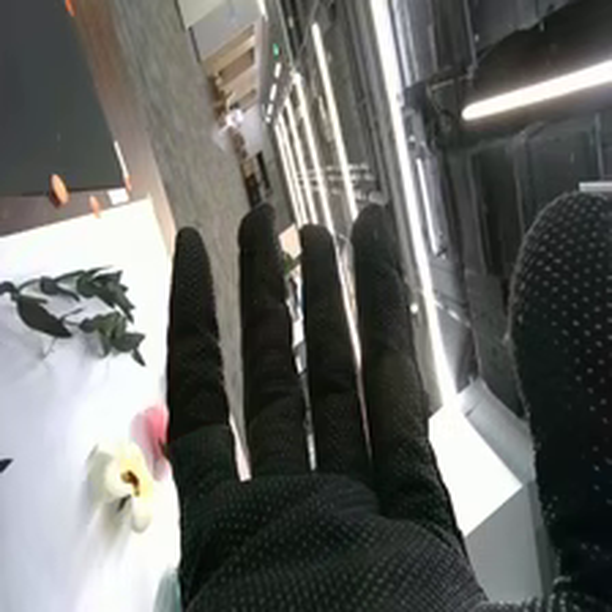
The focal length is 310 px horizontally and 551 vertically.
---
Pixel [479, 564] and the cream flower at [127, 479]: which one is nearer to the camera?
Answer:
the cream flower at [127, 479]
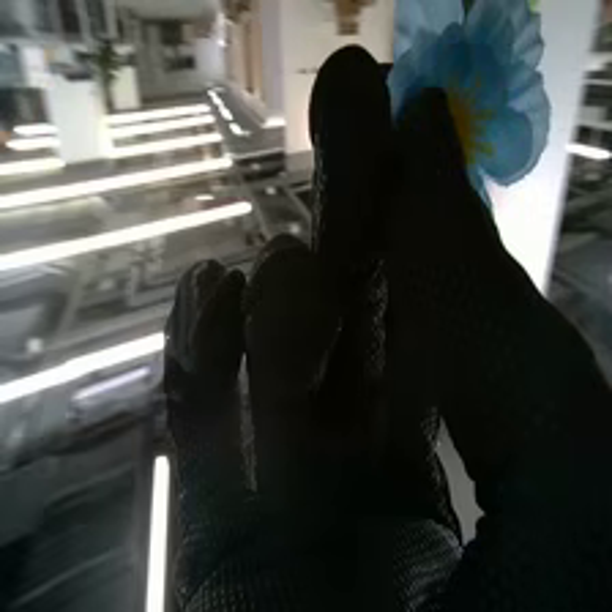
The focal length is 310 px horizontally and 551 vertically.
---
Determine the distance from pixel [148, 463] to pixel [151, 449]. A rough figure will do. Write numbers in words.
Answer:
nine centimetres
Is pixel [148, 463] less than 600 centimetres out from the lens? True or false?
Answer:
true
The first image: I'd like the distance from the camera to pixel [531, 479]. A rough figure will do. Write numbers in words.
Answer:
three hundred three centimetres
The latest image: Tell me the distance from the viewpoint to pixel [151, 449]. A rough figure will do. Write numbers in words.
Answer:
three hundred three centimetres
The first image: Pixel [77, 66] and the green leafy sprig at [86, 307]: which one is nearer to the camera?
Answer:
the green leafy sprig at [86, 307]
